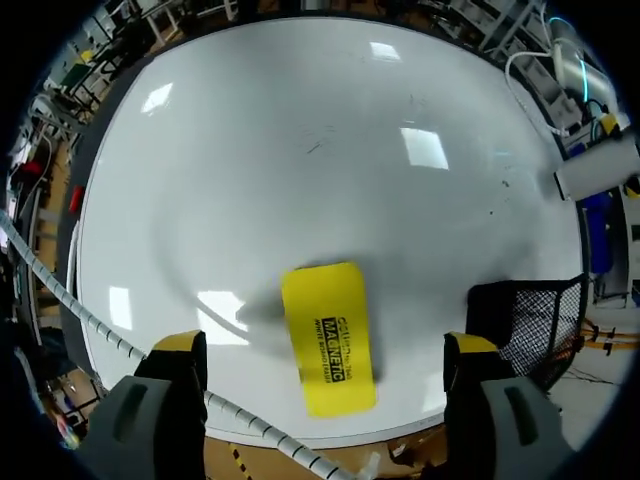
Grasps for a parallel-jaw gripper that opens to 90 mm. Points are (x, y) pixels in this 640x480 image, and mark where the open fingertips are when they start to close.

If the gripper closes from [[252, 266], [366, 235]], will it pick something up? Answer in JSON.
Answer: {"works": false, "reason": "slips"}

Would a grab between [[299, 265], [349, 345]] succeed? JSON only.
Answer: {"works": false, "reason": "finger_hits_object"}

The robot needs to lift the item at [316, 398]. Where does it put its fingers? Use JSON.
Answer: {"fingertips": [[280, 349], [378, 333]]}

